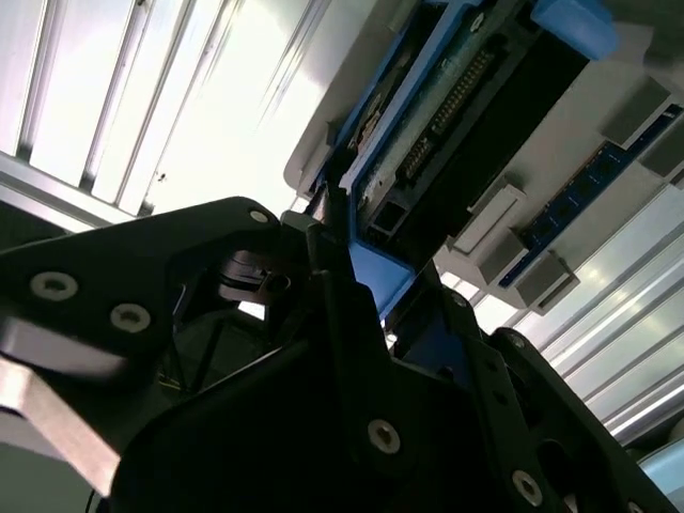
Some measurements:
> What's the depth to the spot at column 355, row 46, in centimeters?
23.1 cm
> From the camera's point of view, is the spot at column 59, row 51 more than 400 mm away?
No
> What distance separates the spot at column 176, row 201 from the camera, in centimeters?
28.6 cm
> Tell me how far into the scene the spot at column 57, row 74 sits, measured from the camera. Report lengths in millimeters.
244 mm
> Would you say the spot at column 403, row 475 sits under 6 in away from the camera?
Yes
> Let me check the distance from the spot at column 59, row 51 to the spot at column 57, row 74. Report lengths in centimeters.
1.3 cm
